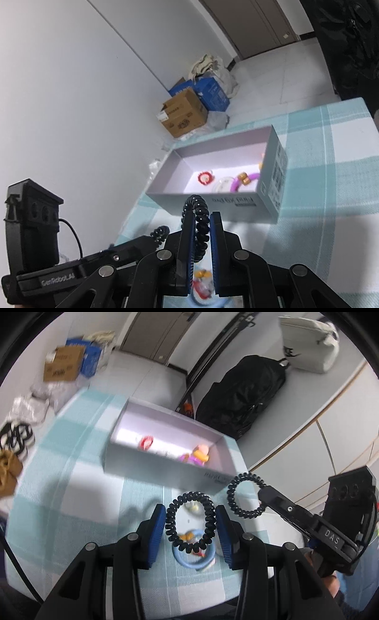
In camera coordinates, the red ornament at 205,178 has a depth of 30 centimetres.
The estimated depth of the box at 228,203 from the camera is 19 centimetres.
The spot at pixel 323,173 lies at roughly 18 centimetres from the camera.
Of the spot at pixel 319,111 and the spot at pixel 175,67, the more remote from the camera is the spot at pixel 175,67.
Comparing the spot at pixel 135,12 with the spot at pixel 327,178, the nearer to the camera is the spot at pixel 327,178.
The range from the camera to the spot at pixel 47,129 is 80 centimetres.
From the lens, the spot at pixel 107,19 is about 108 centimetres away.
